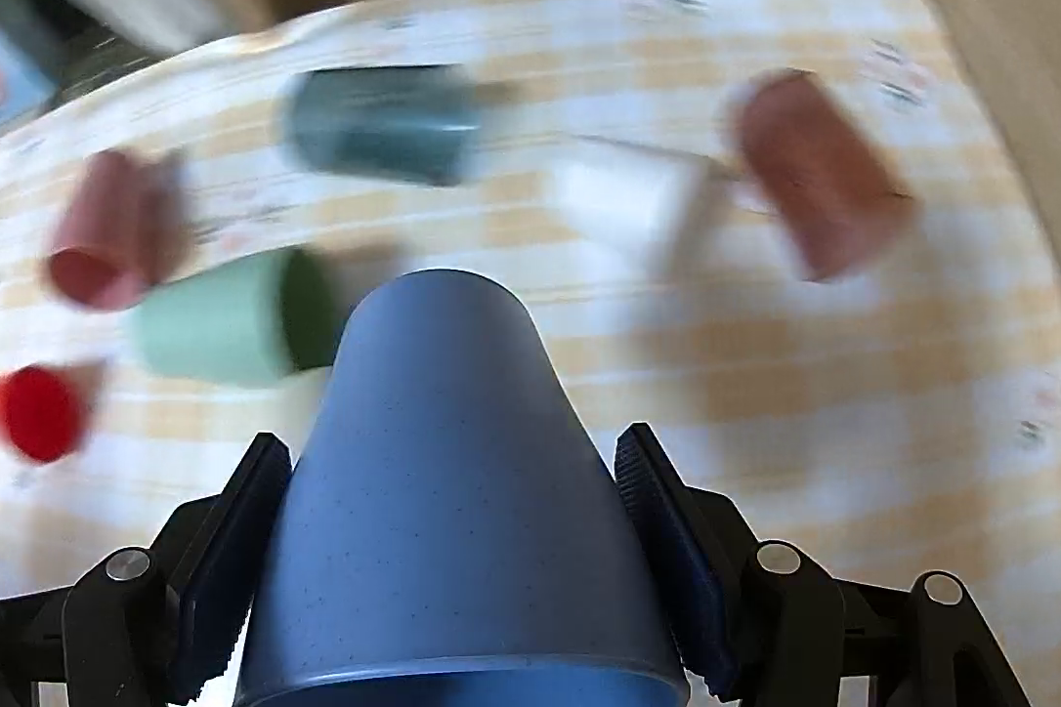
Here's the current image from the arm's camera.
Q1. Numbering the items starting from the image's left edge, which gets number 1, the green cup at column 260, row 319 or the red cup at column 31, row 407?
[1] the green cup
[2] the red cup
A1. 2

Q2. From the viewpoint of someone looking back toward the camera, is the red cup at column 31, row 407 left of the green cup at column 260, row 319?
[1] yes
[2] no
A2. 2

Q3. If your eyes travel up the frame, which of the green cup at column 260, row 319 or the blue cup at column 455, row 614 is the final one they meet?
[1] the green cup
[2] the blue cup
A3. 1

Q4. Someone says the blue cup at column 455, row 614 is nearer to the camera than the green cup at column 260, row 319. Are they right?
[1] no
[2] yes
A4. 2

